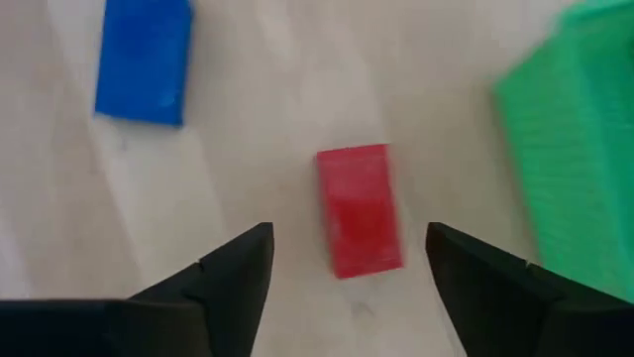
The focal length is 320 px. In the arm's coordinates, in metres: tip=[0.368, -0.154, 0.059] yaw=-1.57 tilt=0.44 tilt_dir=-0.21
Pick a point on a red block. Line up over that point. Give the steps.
Red block: pixel (361, 209)
Going straight down, the gripper lands at: (332, 225)
Gap right in the image ≈ 0.013 m
Gap up in the image ≈ 0.008 m
Image right, in the arm's axes = (cos(yaw), sin(yaw)) = (cos(-1.57), sin(-1.57)) = (0.001, -1.000)
Image up, in the arm's axes = (-sin(yaw), cos(yaw)) = (1.000, 0.001)
Move = gap right × image right + gap up × image up = 0.013 × (0.001, -1.000) + 0.008 × (1.000, 0.001) = (0.008, -0.013) m
Target = tip + move = (0.368, -0.154) + (0.008, -0.013) = (0.376, -0.167) m
Length of the move = √(0.008² + (-0.013)²) = 0.015 m
Lined up before moving (within 0.02 m)? 0.015 < 0.02, so yes
